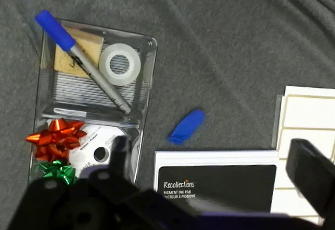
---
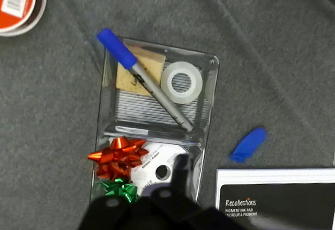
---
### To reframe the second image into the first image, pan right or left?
Right

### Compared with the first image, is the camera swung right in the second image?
No

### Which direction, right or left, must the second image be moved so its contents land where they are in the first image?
Left

